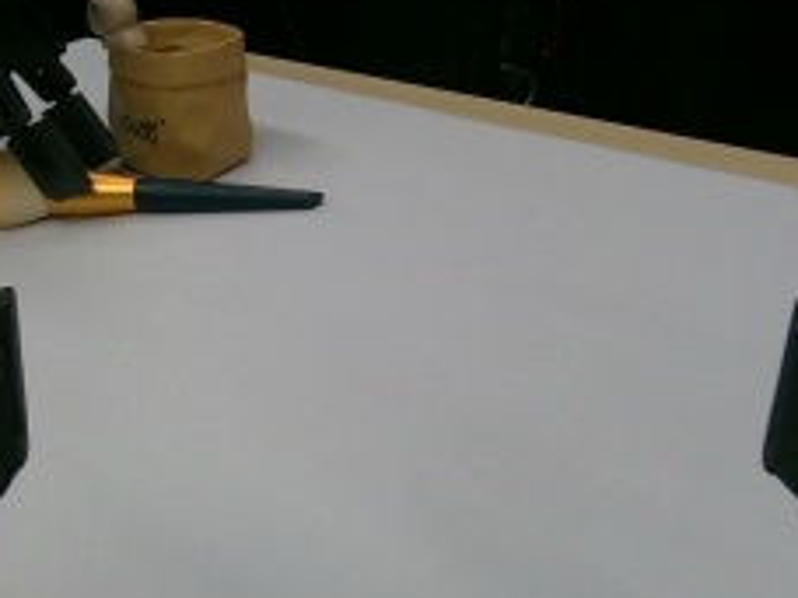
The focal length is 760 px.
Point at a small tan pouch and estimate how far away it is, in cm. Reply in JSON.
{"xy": [176, 89], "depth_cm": 40.6}
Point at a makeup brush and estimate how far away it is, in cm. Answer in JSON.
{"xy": [1, 201], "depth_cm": 38.8}
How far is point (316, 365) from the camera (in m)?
0.29
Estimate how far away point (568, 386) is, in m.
0.27
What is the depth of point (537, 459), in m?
0.24
